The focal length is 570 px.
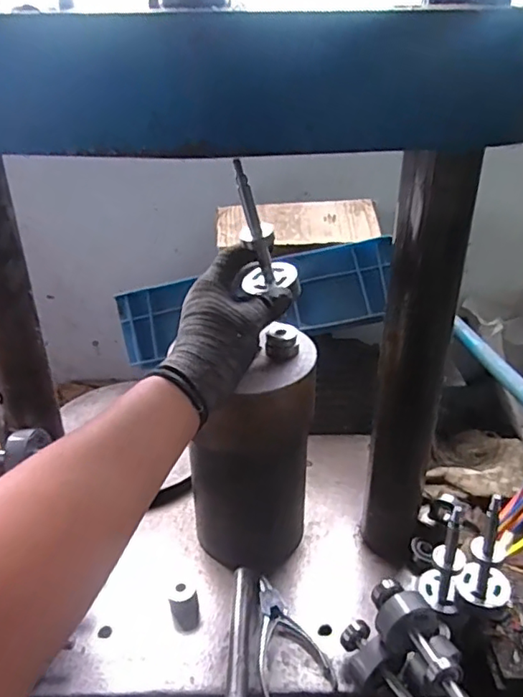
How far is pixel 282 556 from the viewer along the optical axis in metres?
0.671

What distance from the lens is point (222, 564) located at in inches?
25.53

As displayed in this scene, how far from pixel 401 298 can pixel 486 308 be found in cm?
75.8

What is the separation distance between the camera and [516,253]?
1.160 metres

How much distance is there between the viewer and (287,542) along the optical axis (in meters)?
0.679

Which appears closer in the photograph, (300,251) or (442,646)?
(442,646)

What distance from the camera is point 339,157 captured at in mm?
1063

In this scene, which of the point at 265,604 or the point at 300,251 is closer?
the point at 265,604

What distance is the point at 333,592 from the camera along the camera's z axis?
0.631 metres

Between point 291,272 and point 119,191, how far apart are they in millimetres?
706

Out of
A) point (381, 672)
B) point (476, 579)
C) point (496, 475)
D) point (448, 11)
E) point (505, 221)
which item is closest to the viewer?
point (448, 11)

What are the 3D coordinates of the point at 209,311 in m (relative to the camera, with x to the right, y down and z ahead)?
(-0.043, -0.031, 0.477)

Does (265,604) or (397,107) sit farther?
(265,604)

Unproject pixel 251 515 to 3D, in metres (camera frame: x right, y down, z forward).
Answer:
(-0.011, 0.182, 0.622)

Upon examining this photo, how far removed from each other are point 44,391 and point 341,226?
0.520 metres

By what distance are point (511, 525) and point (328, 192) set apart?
2.234ft

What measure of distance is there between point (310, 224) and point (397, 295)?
39.5cm

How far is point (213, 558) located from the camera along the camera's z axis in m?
0.653

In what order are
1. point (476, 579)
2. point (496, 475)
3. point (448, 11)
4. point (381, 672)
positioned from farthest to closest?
1. point (496, 475)
2. point (476, 579)
3. point (381, 672)
4. point (448, 11)

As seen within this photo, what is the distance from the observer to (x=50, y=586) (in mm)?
299

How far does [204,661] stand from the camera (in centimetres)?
56.4

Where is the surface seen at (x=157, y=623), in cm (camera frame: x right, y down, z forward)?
(-11.0, 29.1, 60.6)

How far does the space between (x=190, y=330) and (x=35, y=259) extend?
807 mm
